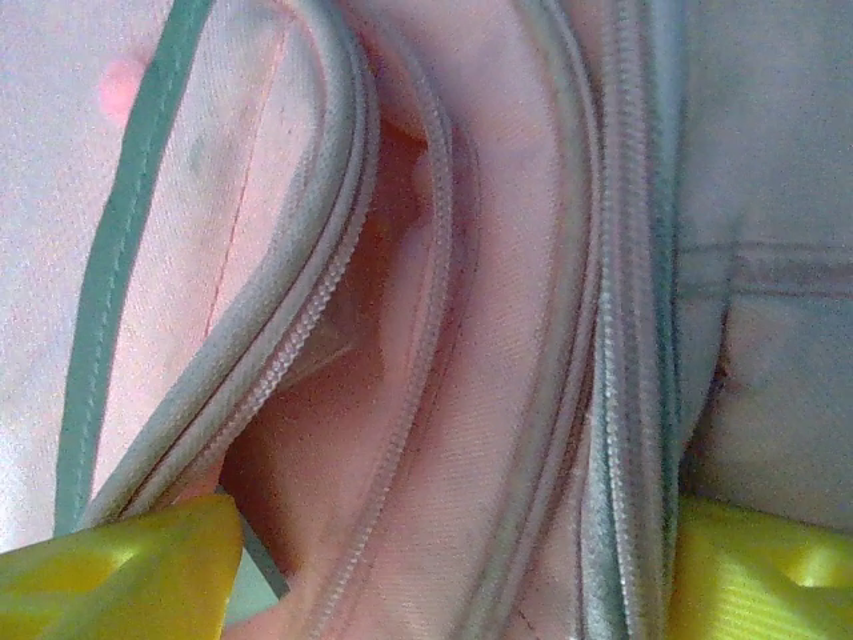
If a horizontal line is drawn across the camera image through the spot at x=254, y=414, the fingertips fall below it.
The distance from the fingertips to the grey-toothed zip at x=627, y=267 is 2.1 inches.
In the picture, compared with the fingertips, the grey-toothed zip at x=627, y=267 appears higher.
